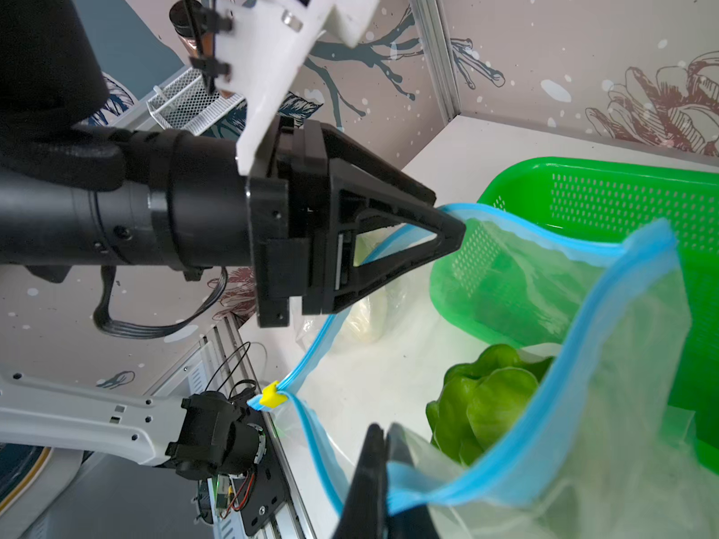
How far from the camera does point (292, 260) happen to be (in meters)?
0.13

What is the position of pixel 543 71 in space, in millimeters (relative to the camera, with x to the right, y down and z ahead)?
(353, -353, 549)

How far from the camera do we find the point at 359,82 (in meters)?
0.65

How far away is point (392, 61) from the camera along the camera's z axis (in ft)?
2.19

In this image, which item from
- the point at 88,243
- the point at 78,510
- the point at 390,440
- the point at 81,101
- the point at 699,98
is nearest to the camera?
the point at 390,440

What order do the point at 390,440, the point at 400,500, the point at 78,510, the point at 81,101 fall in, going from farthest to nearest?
the point at 78,510
the point at 81,101
the point at 390,440
the point at 400,500

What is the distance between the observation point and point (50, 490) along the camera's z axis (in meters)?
0.65

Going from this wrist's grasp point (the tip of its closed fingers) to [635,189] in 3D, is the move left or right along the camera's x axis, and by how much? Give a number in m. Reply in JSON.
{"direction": "right", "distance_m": 0.328}

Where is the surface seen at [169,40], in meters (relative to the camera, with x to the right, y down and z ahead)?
(-0.289, -0.327, 0.482)

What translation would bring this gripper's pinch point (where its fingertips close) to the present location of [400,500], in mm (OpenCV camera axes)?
(1, -4, -31)

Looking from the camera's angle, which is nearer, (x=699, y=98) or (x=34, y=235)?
(x=34, y=235)

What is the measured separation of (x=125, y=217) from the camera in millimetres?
129

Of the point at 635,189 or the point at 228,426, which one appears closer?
the point at 635,189

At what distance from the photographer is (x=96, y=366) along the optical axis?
2.105 feet

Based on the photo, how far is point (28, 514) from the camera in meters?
0.64

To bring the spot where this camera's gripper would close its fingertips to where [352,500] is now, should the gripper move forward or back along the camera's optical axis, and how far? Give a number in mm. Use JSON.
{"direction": "back", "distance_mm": 29}

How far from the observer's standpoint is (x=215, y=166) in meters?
0.14

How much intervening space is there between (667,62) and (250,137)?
610 millimetres

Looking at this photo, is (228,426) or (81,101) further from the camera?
(228,426)

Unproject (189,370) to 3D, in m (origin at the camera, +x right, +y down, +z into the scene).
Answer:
(-0.365, 0.205, 0.687)

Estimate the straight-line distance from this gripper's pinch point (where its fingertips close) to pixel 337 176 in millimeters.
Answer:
91

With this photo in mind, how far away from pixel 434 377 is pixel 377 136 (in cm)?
54.4

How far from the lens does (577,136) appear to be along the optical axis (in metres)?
0.57

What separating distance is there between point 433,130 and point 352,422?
700mm

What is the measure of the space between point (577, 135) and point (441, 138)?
0.28 metres

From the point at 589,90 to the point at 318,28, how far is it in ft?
2.05

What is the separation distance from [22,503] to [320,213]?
2.949 ft
